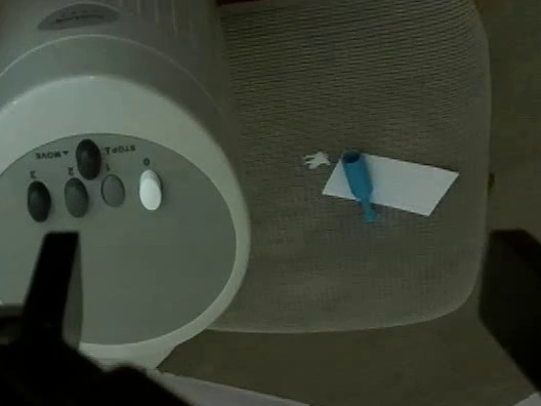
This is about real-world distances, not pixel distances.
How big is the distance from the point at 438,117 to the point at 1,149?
0.591m

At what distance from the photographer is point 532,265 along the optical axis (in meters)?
0.152

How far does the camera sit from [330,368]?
7.005ft

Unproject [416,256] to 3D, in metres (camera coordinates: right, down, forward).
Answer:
(0.180, 0.067, 1.005)

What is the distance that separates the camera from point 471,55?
790 millimetres

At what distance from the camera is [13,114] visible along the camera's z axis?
33.0 cm

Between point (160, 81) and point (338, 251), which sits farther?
point (338, 251)

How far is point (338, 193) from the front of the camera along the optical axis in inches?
35.83

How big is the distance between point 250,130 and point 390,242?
25.8 centimetres

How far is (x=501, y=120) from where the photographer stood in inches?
57.30

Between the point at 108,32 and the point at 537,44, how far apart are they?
3.679 ft

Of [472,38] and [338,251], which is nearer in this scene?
[472,38]

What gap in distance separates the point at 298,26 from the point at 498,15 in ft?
2.053

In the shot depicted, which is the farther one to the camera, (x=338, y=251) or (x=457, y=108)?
(x=338, y=251)

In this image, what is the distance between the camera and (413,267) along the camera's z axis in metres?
1.021

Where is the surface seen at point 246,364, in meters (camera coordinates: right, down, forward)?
(-0.071, 0.432, 2.065)

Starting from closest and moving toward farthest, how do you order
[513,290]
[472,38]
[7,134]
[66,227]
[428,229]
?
[513,290] < [7,134] < [66,227] < [472,38] < [428,229]

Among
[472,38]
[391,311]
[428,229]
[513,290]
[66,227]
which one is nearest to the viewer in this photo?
[513,290]

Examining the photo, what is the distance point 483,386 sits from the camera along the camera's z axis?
90.81 inches

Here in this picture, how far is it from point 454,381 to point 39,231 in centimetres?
205.5

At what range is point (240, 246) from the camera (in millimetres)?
382

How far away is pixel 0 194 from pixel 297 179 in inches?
22.22

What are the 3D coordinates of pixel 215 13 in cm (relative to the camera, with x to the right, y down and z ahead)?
(-3.4, -11.6, 45.6)
